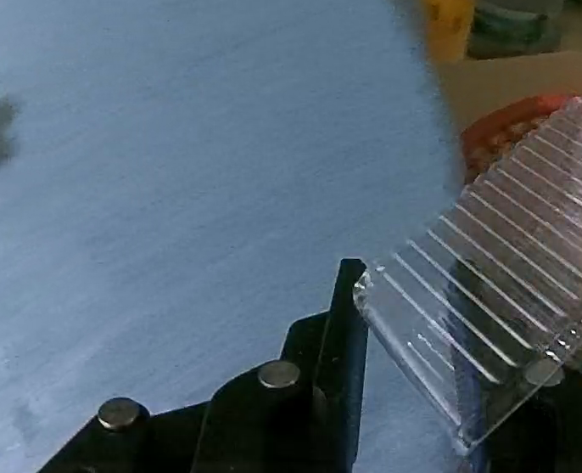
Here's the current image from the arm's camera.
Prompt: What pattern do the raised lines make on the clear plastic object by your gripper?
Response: Stripes

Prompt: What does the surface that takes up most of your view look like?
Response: It is a plain, smooth-looking blue surface.

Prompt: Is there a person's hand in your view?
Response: No, there isn't one.

Prompt: Estimate how far from the lens the point at 64,402 is. Answer in centimeters. No need to be exact. Return JSON.
Response: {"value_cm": 20}

